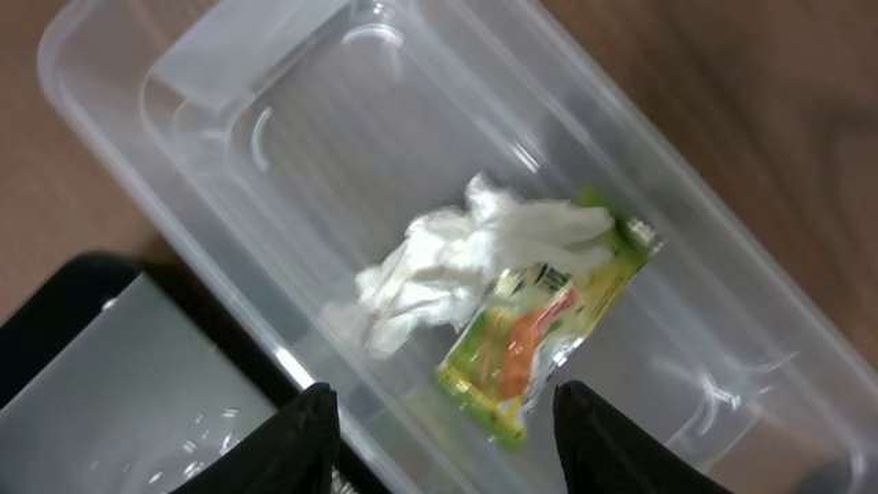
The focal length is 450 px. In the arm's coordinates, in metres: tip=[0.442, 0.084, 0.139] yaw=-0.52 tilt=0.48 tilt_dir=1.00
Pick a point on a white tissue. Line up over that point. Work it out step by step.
White tissue: at (421, 290)
Where the gripper would land: (432, 325)
Gap right in the image ≈ -0.006 m
Gap up in the image ≈ 0.016 m
Image right, in the arm's axes = (cos(yaw), sin(yaw)) = (cos(-0.52), sin(-0.52)) = (0.868, -0.497)
Image up, in the arm's axes = (-sin(yaw), cos(yaw)) = (0.497, 0.868)
Move = gap right · image right + gap up · image up = -0.006 · (0.868, -0.497) + 0.016 · (0.497, 0.868) = (0.003, 0.017) m
Goal = tip + move = (0.442, 0.084) + (0.003, 0.017) = (0.445, 0.101) m
Distance to move = √(0.003² + 0.017²) = 0.017 m
Lined up before the move (within 0.02 m)? 0.017 < 0.02, so yes
